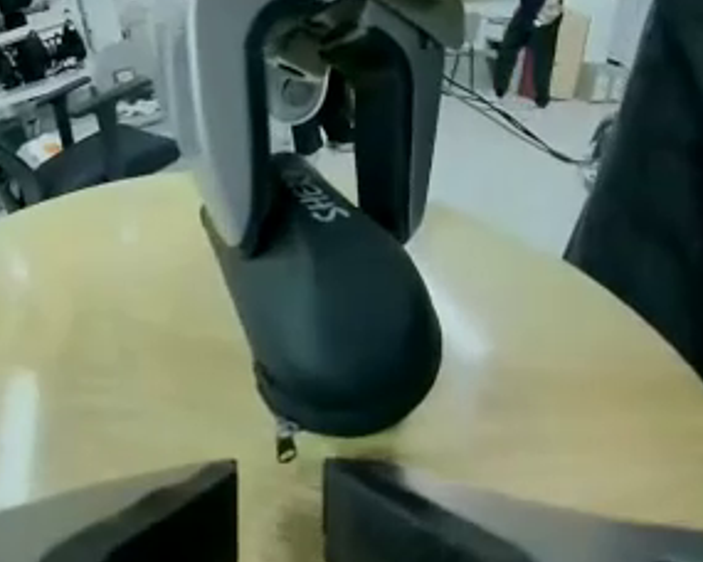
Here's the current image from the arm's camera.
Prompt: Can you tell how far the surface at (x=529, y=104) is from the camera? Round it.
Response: 3.2 meters.

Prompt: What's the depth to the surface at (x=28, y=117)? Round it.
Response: 1.8 meters.

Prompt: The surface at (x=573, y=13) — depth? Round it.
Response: 2.8 meters.

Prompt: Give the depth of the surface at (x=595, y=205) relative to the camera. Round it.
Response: 0.3 meters.

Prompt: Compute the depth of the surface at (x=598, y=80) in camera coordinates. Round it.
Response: 3.3 meters.

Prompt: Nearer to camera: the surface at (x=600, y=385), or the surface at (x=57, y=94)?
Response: The surface at (x=600, y=385).

